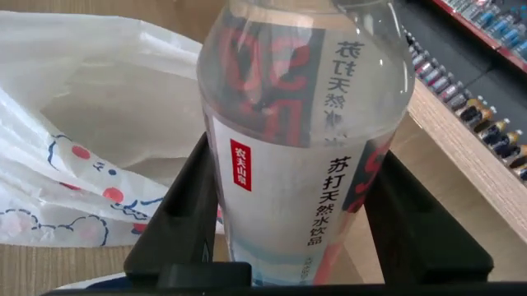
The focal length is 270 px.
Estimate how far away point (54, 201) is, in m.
0.213
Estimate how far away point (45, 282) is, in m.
0.204
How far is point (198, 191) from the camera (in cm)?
8.8
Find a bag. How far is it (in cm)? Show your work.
Location: (90, 140)
Opposite edges: (102, 16), (102, 245)
Span in pixels = 245 - 16 = 229 px
Real span ~ 22.3 cm
Depth = focal length * real span / span in pixels = 270 * 22.3 / 229 = 26.3 cm
